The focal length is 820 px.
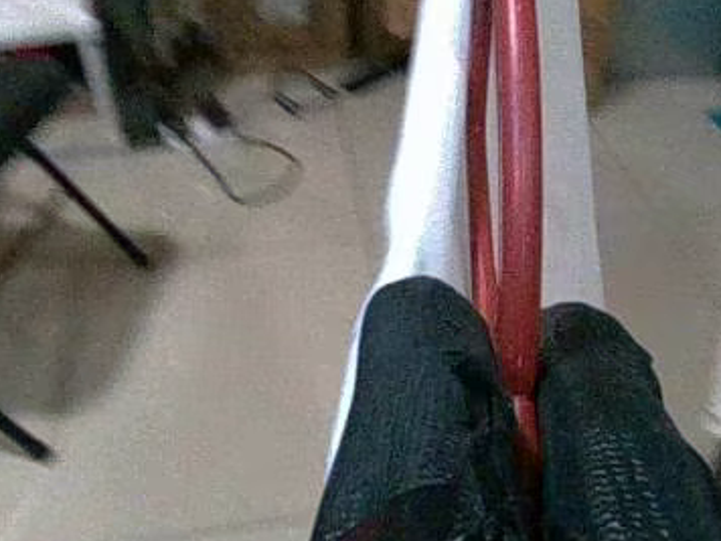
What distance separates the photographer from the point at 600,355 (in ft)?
0.26

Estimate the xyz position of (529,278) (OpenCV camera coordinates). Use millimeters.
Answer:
(18, 1, 84)

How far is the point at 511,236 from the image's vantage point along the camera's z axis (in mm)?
86

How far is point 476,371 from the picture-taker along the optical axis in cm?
7.1

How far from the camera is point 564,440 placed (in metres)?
0.07

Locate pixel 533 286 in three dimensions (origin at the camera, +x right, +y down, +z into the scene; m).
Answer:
(0.018, 0.002, 0.084)

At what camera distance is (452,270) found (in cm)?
11.4

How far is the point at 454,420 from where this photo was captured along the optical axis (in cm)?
6.6

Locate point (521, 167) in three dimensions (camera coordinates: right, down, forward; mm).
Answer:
(17, -11, 88)

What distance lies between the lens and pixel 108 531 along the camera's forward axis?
101.7 cm

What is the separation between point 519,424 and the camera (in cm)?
7.6

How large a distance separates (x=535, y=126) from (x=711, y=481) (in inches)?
1.65

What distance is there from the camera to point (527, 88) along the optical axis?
3.55 inches
